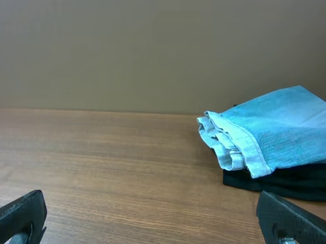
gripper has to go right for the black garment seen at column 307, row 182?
Yep.

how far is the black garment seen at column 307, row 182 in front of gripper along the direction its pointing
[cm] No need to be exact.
20

